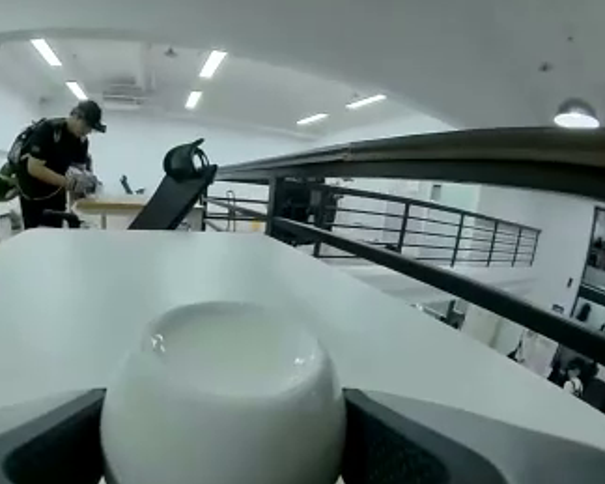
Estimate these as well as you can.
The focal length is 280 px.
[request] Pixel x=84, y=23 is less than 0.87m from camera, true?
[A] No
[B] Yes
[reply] A
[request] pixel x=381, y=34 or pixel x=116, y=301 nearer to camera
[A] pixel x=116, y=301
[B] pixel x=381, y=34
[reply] A
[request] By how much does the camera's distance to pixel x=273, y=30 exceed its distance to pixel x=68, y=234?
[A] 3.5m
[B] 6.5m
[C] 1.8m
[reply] C
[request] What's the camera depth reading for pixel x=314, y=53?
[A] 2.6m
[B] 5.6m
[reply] A
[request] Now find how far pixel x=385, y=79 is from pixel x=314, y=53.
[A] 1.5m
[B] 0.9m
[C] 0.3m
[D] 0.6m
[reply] B
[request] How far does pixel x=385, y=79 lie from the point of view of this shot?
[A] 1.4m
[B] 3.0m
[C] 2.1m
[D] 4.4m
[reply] B
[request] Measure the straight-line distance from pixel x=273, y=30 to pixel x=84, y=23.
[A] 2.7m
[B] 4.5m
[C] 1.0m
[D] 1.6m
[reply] D
